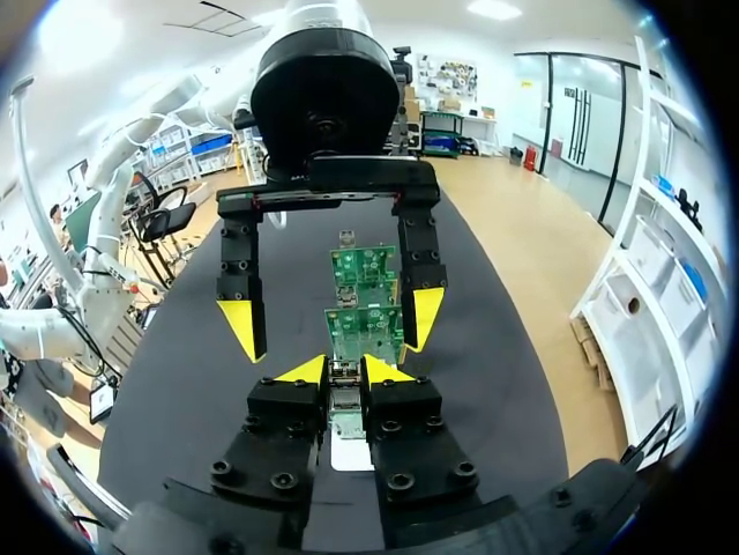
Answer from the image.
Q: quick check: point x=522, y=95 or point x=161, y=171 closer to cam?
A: Point x=161, y=171.
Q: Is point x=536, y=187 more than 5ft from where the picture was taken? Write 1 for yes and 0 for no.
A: 1
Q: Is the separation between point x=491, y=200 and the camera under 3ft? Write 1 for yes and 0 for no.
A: 0
